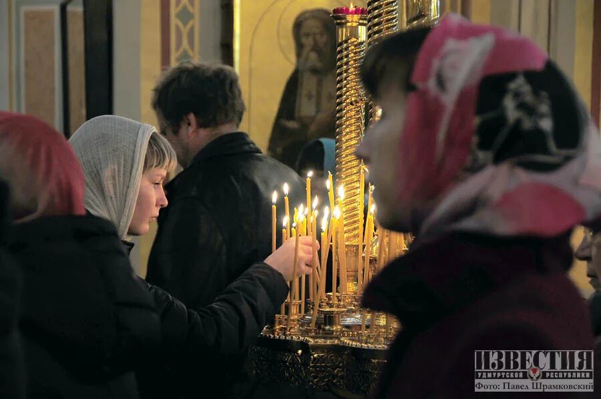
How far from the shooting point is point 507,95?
159 centimetres

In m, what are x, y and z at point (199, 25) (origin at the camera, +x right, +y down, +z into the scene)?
(-0.55, -0.95, 8.91)

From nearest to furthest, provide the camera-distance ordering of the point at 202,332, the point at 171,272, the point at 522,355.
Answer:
the point at 522,355 → the point at 202,332 → the point at 171,272

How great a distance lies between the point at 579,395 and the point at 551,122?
271 mm

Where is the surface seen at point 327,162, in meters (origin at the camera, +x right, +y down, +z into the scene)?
(0.10, -0.14, 6.06)

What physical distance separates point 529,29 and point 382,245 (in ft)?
18.2

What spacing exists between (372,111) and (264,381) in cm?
71

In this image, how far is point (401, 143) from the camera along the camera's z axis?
5.52ft

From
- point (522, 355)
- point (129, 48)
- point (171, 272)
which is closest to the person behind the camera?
point (522, 355)

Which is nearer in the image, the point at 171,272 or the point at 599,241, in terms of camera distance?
the point at 599,241

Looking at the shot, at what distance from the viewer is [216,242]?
3.95m

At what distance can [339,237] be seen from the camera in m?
3.65

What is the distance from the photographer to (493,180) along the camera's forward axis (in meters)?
1.58

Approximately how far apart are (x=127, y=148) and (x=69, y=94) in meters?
5.87

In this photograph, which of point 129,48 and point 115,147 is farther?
point 129,48

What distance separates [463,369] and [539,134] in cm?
24

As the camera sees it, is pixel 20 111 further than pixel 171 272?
Yes

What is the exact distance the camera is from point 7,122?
8.14 ft

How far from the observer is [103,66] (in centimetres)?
893

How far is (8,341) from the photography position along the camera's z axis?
7.05 ft

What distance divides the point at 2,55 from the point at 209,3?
1.36m

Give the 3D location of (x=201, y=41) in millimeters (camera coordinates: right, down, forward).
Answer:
(-543, -864, 8908)

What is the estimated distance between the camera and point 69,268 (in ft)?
7.89
